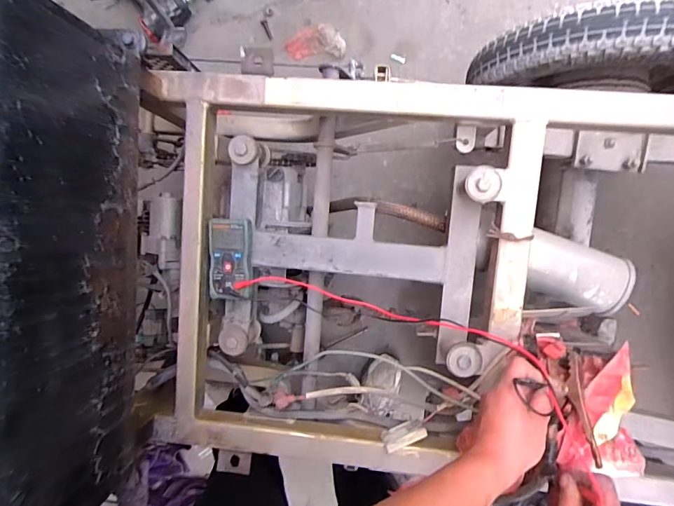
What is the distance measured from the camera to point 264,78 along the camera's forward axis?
1.653ft

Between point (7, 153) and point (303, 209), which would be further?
point (303, 209)

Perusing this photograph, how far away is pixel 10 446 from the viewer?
0.283 meters

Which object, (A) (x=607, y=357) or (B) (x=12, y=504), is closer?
(B) (x=12, y=504)

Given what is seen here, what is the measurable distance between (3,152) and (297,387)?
0.490 meters

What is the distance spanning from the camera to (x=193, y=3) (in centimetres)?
86.3

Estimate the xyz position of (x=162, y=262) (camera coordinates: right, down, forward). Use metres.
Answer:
(-0.270, 0.015, 0.606)

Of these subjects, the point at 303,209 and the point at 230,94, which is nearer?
the point at 230,94

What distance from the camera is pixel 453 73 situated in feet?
3.041

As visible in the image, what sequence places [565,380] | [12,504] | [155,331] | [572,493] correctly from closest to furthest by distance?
[12,504]
[572,493]
[565,380]
[155,331]

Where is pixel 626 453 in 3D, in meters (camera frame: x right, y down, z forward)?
(0.340, 0.235, 0.460)

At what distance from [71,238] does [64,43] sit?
16.1 cm

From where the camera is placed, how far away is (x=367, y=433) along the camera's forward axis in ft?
1.800

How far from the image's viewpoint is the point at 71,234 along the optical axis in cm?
33.1

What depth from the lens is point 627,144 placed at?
64.7 centimetres

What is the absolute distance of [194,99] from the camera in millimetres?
504

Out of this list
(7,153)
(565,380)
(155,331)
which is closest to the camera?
(7,153)

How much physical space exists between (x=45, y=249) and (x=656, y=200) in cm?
114.0

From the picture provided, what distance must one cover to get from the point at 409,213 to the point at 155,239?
1.299 ft

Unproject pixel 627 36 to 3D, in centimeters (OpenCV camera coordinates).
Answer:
(38.3, -28.5, 51.7)

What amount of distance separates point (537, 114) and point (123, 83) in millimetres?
473

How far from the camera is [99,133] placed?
1.146 feet

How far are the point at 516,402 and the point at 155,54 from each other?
2.062 ft
